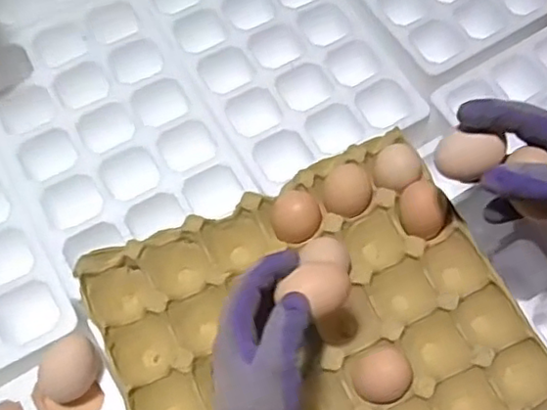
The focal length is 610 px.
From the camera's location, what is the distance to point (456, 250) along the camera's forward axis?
0.486m

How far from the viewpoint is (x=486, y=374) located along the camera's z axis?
43.7cm

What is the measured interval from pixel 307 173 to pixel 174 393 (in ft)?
0.683

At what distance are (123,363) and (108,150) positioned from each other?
0.717 feet

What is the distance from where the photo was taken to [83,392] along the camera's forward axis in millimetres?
495

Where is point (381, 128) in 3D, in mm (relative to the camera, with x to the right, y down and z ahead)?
(103, -72, 585)

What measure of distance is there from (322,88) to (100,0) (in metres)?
0.258

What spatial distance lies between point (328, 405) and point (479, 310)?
5.69 inches

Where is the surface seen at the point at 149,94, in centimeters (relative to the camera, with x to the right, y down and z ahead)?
(-11.8, -10.6, 63.1)

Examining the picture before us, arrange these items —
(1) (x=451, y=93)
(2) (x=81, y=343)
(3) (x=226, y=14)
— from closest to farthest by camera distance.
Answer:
(2) (x=81, y=343)
(1) (x=451, y=93)
(3) (x=226, y=14)

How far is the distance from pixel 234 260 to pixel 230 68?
21.0cm

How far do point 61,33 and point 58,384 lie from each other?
1.201 feet

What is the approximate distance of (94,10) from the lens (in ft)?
2.247

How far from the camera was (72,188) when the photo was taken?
587 mm

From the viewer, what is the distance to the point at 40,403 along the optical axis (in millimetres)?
500

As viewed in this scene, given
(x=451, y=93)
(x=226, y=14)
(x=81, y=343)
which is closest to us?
(x=81, y=343)

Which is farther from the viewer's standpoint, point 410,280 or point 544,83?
point 544,83

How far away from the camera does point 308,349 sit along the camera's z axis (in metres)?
0.479

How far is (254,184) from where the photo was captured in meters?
0.569

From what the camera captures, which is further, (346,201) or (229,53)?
(229,53)

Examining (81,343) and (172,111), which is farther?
(172,111)

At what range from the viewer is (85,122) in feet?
2.041

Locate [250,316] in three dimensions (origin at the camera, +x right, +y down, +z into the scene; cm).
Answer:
(-1.3, 6.9, 37.9)
